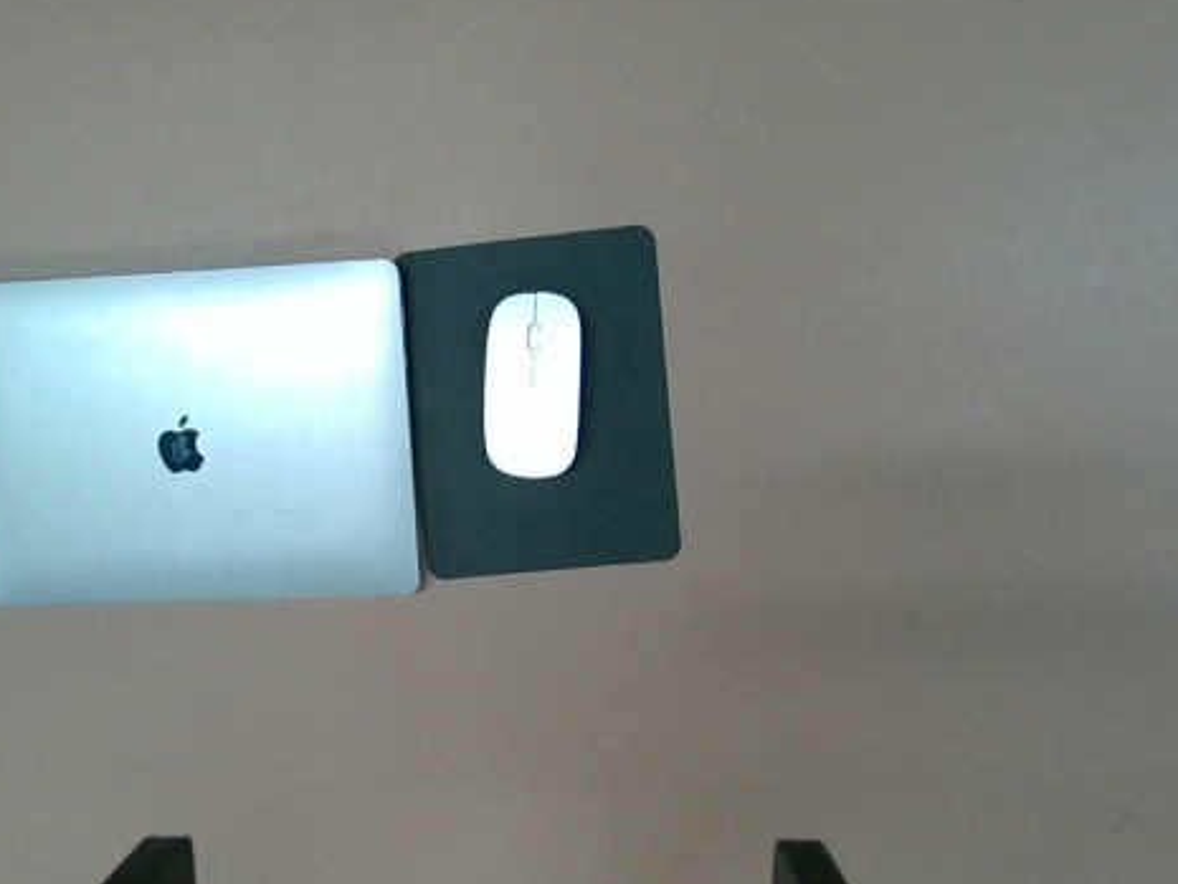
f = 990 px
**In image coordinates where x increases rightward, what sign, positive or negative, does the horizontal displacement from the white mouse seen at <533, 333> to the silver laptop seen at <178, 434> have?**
Negative

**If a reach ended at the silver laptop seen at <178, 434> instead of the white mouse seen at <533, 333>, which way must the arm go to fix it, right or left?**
Right

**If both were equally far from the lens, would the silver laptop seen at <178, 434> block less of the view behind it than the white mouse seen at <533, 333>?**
No

